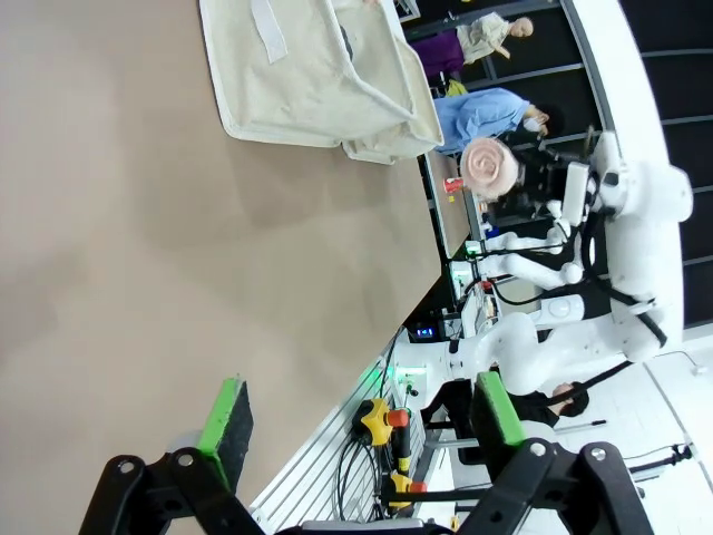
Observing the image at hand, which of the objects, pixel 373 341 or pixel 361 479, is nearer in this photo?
pixel 373 341

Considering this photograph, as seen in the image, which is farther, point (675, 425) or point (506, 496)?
point (675, 425)

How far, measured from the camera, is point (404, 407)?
3.384ft

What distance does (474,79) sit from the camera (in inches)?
153.51

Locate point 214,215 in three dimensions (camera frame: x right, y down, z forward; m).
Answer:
(-0.123, -0.051, 0.334)

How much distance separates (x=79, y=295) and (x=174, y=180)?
0.417ft

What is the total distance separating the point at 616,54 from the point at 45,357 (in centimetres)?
461.4

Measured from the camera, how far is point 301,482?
0.607 metres

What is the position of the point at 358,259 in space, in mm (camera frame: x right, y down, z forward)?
(3, -23, 617)

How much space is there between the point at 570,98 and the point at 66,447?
15.007ft

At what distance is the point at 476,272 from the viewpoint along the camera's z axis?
2208mm

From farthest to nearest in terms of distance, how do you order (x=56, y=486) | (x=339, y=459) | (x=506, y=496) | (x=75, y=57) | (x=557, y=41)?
(x=557, y=41) > (x=339, y=459) > (x=75, y=57) > (x=56, y=486) > (x=506, y=496)

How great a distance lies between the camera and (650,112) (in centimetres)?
303.2

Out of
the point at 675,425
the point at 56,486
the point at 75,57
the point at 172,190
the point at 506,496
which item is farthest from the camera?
the point at 675,425

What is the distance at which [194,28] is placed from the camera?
1.070 ft

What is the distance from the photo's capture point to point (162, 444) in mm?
240

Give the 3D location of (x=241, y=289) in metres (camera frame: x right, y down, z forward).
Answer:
(-0.103, 0.014, 0.354)

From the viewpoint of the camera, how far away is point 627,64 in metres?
3.018

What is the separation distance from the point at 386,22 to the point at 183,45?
13.71 inches

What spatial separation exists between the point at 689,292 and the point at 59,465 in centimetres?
471.5

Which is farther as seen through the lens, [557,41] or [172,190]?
[557,41]

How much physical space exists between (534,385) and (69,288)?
983mm

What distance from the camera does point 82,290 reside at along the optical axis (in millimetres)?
208
